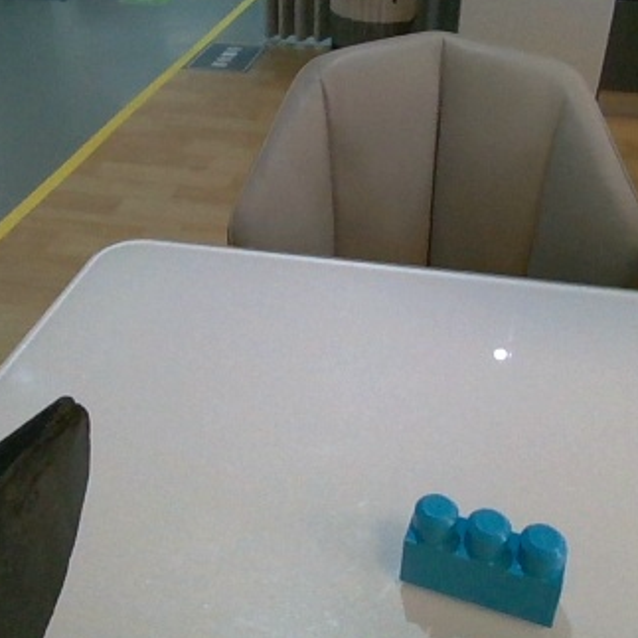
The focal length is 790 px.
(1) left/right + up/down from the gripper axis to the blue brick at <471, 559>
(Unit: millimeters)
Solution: Move the gripper 69 millimeters right and 304 millimeters down.
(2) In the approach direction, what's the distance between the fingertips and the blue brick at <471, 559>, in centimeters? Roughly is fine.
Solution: 23 centimeters ahead.
